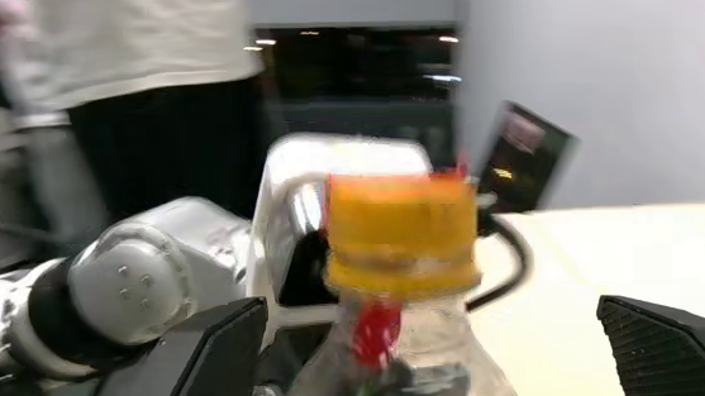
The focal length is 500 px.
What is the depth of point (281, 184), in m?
0.117
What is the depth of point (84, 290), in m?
0.229
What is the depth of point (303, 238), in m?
0.115
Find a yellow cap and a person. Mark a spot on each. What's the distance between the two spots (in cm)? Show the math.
Yellow cap: at (403, 235), depth ≈ 7.7 cm
Person: at (138, 76), depth ≈ 84.4 cm
Offset across the image ≈ 53.5 cm
Depth offset = 84.4 - 7.7 = 76.7 cm
Total distance = sqrt(offset across the image^2 + depth offset^2) = sqrt(53.5^2 + 76.7^2) = 93.5 cm
